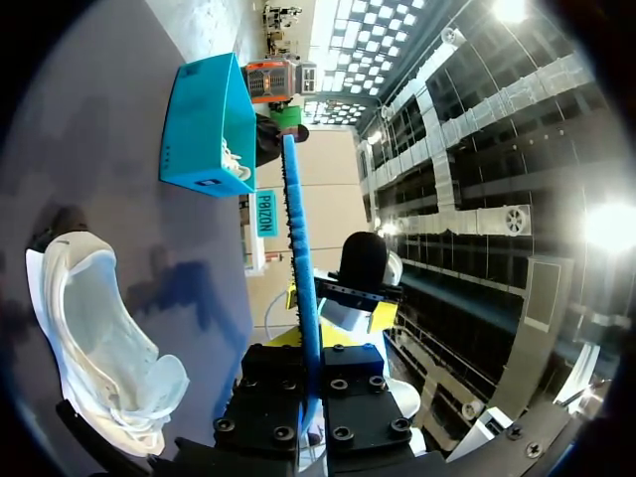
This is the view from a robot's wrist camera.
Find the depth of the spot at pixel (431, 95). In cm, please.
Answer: around 361.0 cm
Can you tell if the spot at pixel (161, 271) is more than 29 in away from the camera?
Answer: no
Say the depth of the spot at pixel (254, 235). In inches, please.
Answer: around 67.3 in
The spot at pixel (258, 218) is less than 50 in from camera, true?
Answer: no
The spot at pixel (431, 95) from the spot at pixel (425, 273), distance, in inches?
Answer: around 186.7 in
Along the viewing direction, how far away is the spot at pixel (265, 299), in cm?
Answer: around 216.4 cm
